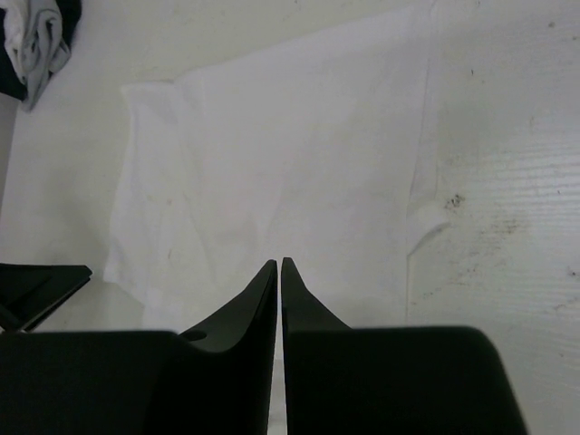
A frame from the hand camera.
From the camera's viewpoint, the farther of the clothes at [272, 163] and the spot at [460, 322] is the clothes at [272, 163].
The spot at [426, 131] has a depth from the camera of 23 centimetres.
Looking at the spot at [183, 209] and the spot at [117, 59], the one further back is the spot at [117, 59].
